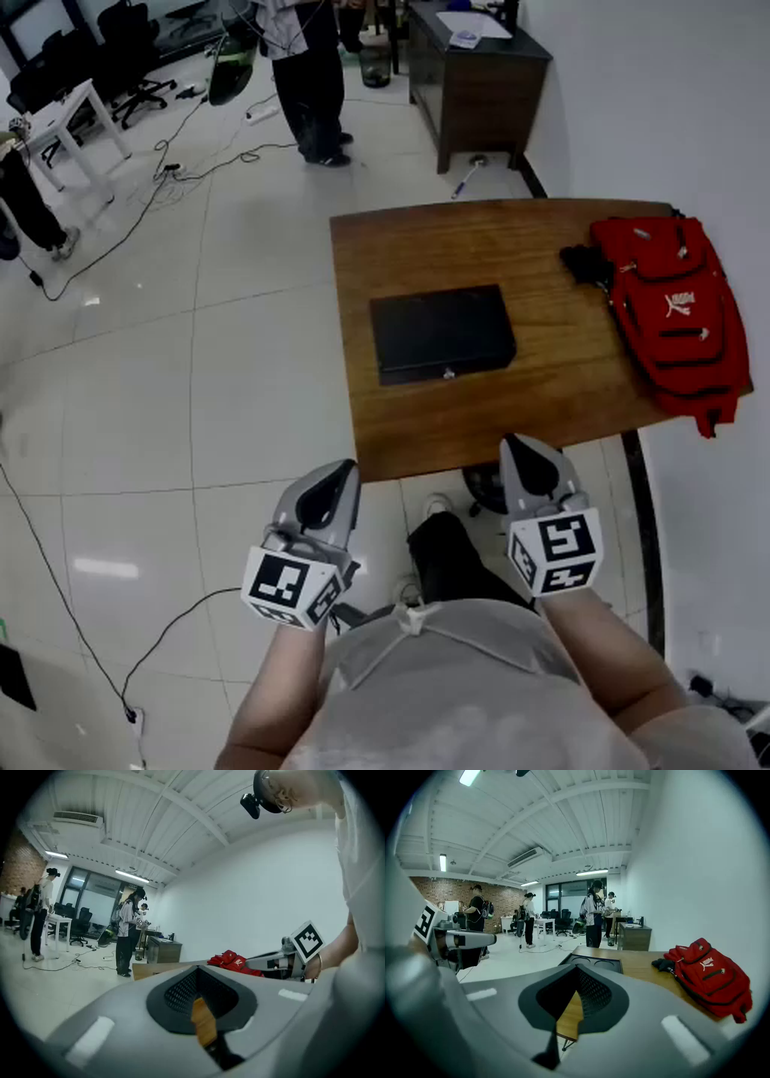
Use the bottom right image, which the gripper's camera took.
Q: Depth to the box seen at x=589, y=963, please.
A: 0.36 m
Q: I'm wondering how far the point at x=599, y=927 is from the box seen at x=589, y=963.
A: 1.34 m
Q: I want to know how far the point at x=566, y=848 is from the camera.
A: 2.19 m
Q: Along the viewing direction, how far away is the point at x=548, y=909?
A: 4.84 m
Q: What's the depth to the point at x=536, y=858?
A: 2.13 m
